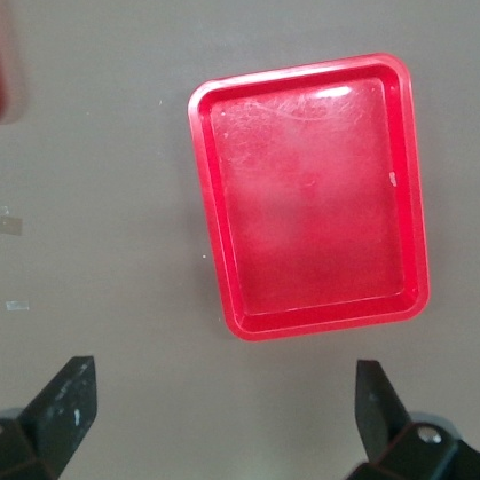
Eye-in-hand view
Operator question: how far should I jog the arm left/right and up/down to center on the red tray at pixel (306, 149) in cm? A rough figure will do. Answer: 7 cm right and 9 cm up
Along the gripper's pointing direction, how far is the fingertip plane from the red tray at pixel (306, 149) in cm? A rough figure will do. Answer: approximately 41 cm
